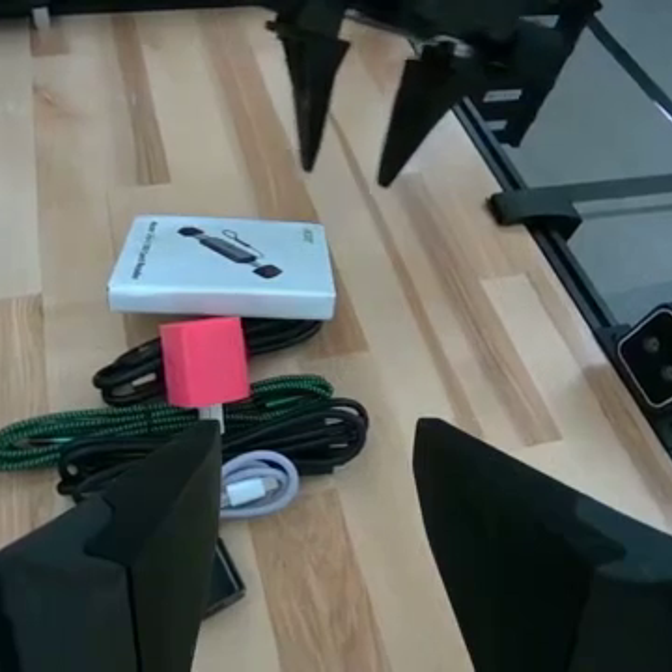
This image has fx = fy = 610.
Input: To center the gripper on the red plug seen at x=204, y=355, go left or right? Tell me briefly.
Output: Should be left.
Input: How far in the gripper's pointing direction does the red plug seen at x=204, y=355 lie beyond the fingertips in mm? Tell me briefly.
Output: Close to 159 mm.
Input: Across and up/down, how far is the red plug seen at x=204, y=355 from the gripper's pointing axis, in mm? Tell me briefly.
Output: It's 40 mm left and 44 mm down.
